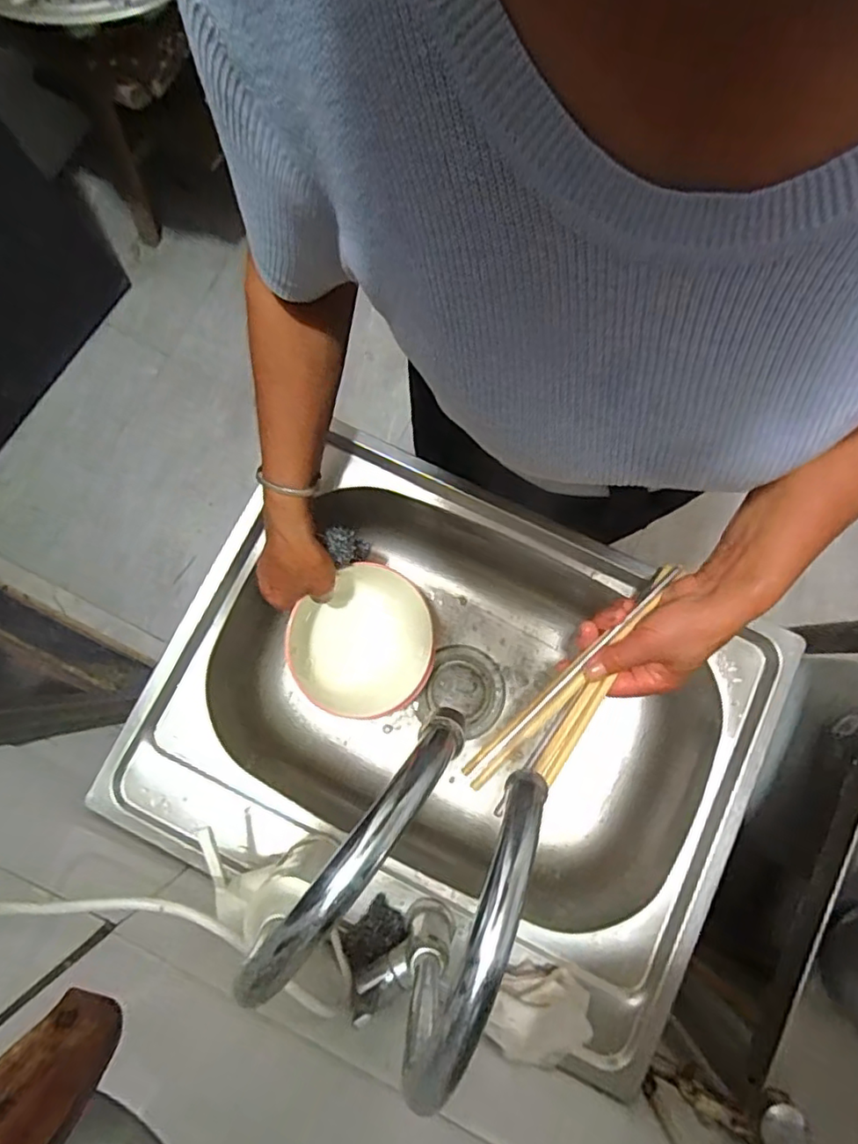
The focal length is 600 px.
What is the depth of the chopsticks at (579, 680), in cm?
45.9
